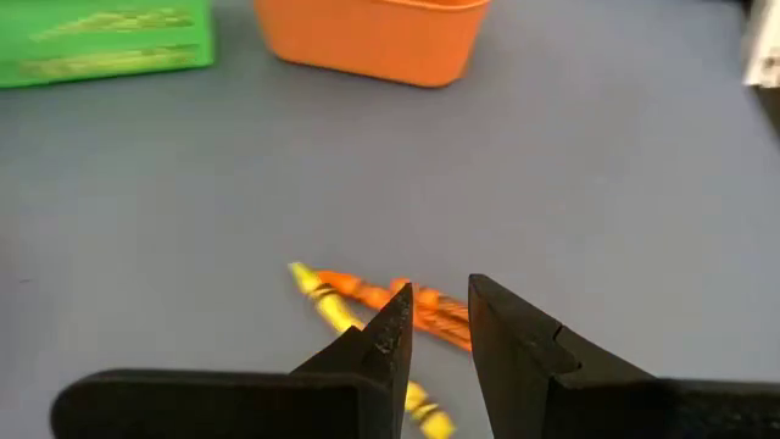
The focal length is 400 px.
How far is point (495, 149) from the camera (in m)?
0.226
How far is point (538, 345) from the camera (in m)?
0.066
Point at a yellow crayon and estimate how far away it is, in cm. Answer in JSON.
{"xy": [434, 421], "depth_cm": 13.7}
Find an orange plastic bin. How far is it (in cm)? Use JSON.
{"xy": [396, 40], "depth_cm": 23.1}
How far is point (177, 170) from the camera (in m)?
0.206
